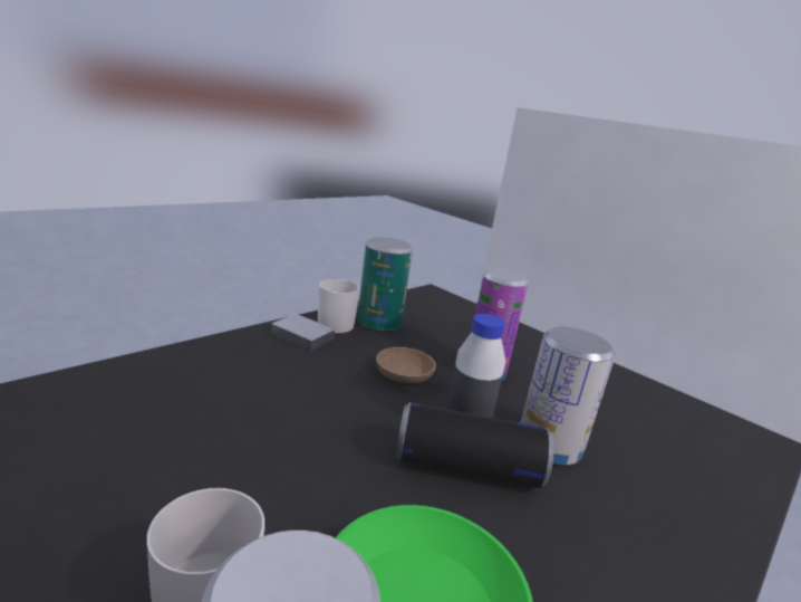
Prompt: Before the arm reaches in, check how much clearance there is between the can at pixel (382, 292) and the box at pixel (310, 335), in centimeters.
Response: 5.9

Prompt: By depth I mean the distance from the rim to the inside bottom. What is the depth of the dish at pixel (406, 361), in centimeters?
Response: 1.5

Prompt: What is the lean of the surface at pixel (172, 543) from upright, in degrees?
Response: 1

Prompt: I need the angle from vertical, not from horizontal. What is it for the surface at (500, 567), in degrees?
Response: 38

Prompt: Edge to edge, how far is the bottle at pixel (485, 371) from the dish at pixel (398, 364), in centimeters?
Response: 6.4

